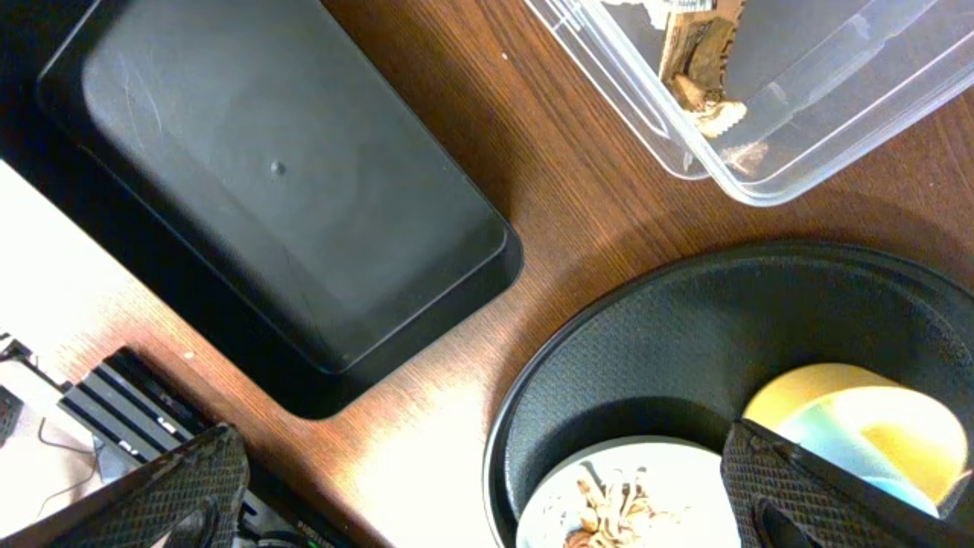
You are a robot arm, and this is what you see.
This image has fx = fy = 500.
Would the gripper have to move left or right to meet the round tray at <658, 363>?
Right

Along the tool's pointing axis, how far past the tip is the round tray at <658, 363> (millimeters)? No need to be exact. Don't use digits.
Two hundred one millimetres

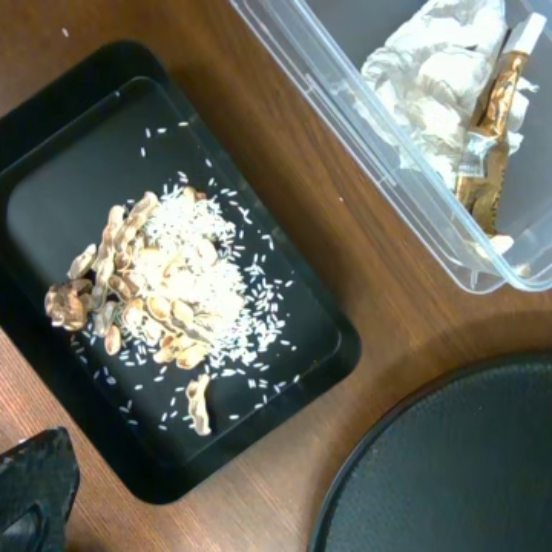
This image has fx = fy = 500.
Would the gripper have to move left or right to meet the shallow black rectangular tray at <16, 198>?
Left

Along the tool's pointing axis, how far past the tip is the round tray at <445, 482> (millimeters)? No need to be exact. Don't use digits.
Two hundred five millimetres

